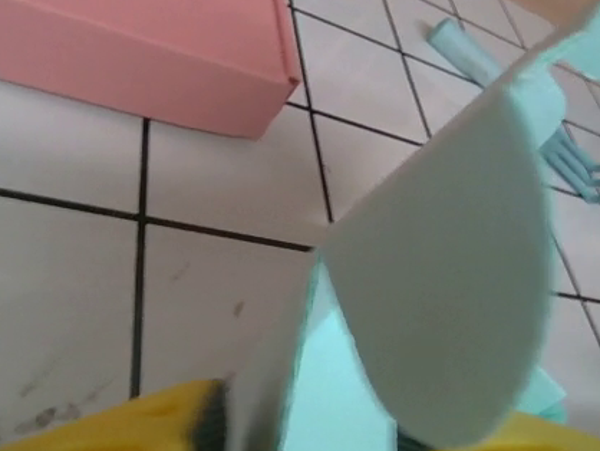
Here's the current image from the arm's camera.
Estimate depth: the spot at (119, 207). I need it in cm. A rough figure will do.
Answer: Somewhere near 24 centimeters.
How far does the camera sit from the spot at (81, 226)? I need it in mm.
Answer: Close to 225 millimeters.
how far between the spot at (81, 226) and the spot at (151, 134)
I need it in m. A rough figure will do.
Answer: About 0.06 meters.
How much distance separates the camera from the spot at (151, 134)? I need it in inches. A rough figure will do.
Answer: 11 inches or so.
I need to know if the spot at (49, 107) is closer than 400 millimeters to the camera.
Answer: Yes
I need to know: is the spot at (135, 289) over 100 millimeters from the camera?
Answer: Yes
